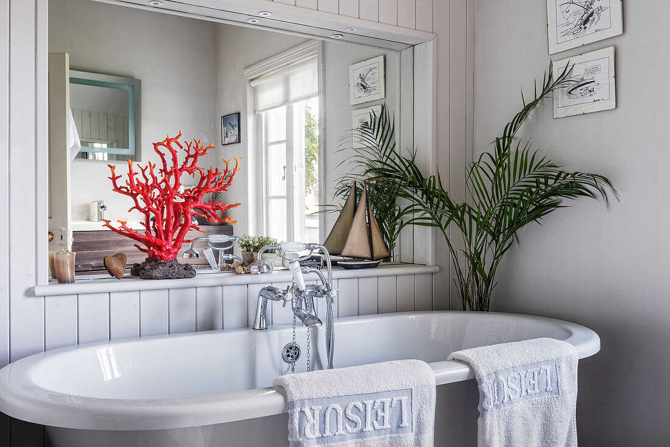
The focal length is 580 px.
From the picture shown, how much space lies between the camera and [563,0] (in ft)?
7.52

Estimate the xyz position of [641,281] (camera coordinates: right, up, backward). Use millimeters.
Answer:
(1082, -203, -2029)

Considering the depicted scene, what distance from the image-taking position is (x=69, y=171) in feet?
6.54

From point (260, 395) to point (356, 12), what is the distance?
1.70 meters

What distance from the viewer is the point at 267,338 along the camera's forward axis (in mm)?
2072

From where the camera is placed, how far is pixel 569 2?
2271mm

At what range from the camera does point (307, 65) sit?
253cm

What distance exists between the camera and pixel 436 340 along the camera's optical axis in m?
2.33

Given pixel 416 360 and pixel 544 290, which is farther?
pixel 544 290

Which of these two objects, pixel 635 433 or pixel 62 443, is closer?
pixel 62 443

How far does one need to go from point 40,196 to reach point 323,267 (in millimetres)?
1145

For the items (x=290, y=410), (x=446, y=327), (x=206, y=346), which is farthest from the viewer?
(x=446, y=327)

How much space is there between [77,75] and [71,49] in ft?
0.30

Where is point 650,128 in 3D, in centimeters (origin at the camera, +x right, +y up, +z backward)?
(109, 33, -199)

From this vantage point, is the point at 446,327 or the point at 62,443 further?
the point at 446,327

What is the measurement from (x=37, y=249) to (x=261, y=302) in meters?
0.76

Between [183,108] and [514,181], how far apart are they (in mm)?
1366

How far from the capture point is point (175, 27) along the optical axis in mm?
2211

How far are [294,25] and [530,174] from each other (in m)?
1.17

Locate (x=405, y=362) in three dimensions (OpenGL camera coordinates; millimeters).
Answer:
(187, -367, -1519)

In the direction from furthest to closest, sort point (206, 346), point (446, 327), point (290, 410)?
point (446, 327) → point (206, 346) → point (290, 410)

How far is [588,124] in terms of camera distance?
87.0 inches

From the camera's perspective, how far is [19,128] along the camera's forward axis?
72.2 inches
